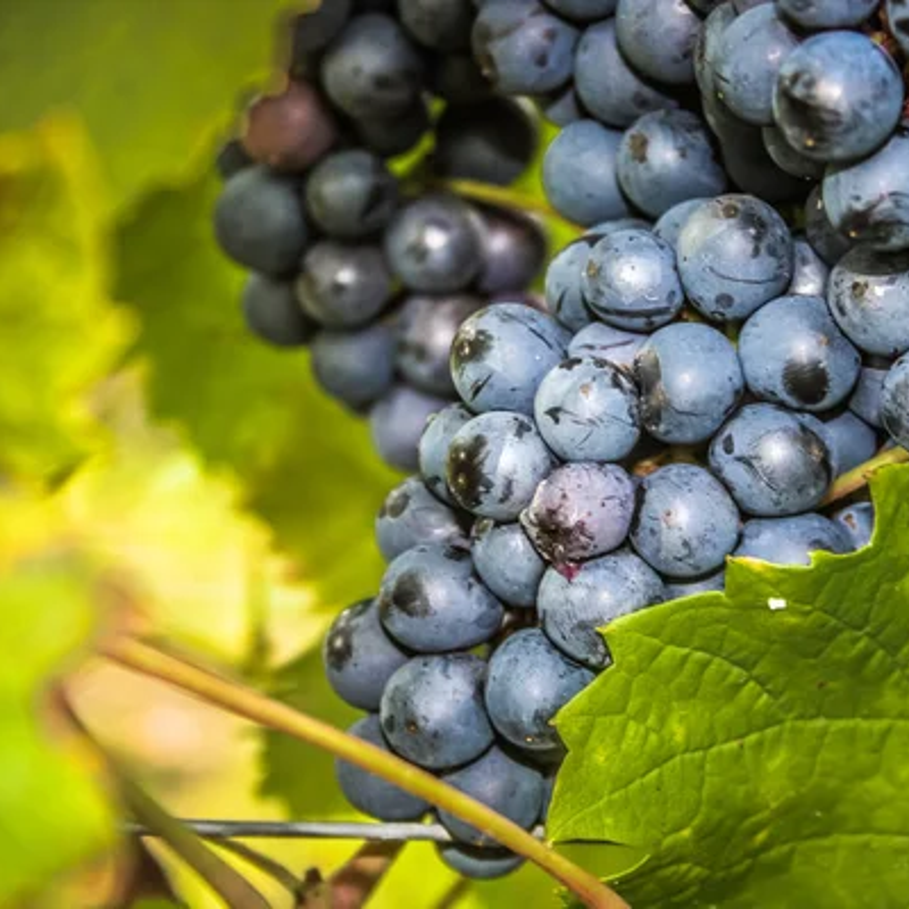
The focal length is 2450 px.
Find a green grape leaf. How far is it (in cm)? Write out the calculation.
Position in the image: (248, 398)
Opposite edges: (135, 212), (371, 589)
Apparent size = sqrt((371 - 135)**2 + (589 - 212)**2) = 445 px
Real size ~ 6.9 cm
Distance from the camera = focal length * real size / apparent size = 2450 * 6.9 / 445 = 38.0 cm
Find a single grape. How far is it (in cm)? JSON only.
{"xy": [889, 192], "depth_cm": 25.6}
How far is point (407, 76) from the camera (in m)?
0.309
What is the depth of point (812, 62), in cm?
25.2
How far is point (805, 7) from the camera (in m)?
0.254
